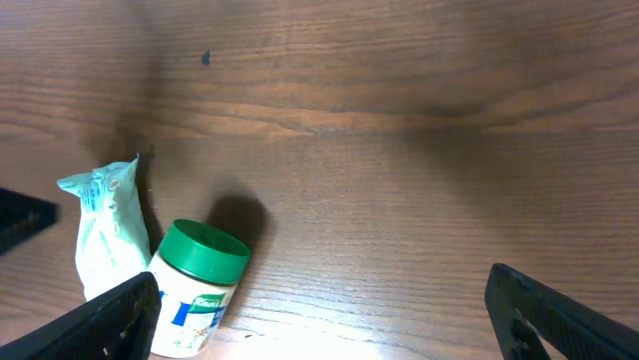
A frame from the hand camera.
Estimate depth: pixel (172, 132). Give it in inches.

I'd estimate 12.6 inches.

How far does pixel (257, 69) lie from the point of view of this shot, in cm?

Depth: 31.2 centimeters.

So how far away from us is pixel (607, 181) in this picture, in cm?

About 23.5 centimeters from the camera.

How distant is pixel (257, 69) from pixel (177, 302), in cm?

Estimated: 21.4 centimeters.

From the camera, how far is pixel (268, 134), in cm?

About 29.8 centimeters.

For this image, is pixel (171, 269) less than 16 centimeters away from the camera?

no

